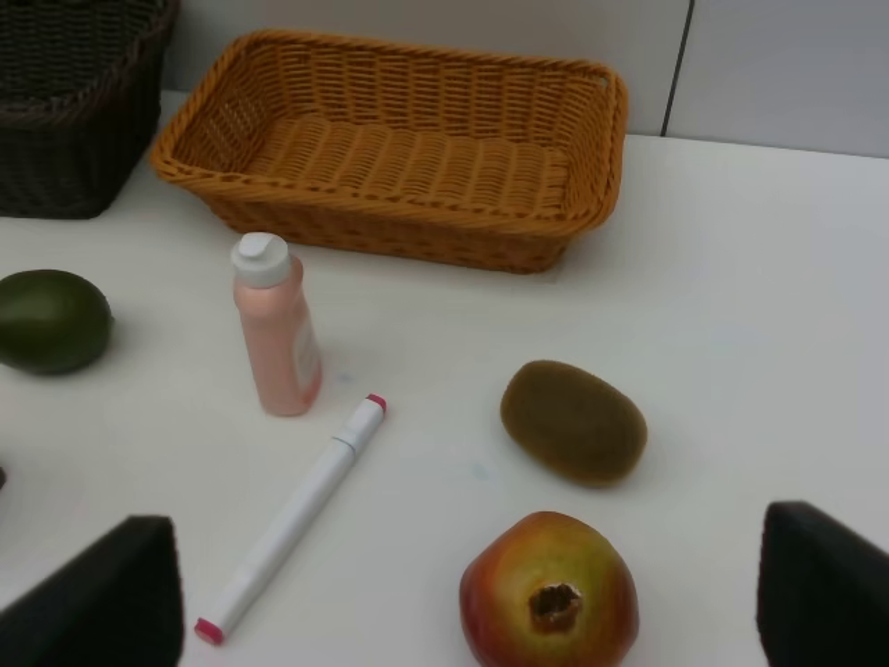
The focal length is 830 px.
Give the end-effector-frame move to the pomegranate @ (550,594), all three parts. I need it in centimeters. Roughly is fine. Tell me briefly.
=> Looks like 4 cm to the right, 14 cm down and 17 cm forward.
